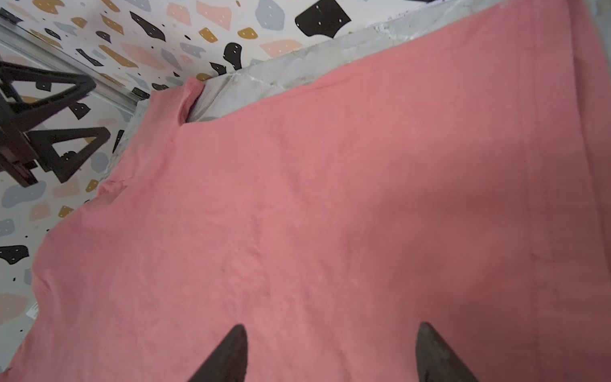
The spot at pixel [161, 87] is at a depth of 0.535 metres.
The spot at pixel [329, 23] sits 0.256 metres from the camera.
Between the spot at pixel [479, 2] and the spot at pixel [309, 41], the more distant from the lens is the spot at pixel [309, 41].
A string stretched from the spot at pixel [161, 87] to the spot at pixel [309, 41] would measure 0.369 metres.
The range from the camera to the spot at pixel [602, 86] is 0.101 metres.
Out of the spot at pixel [550, 325] and the spot at pixel [214, 58], the one further from the camera is the spot at pixel [214, 58].
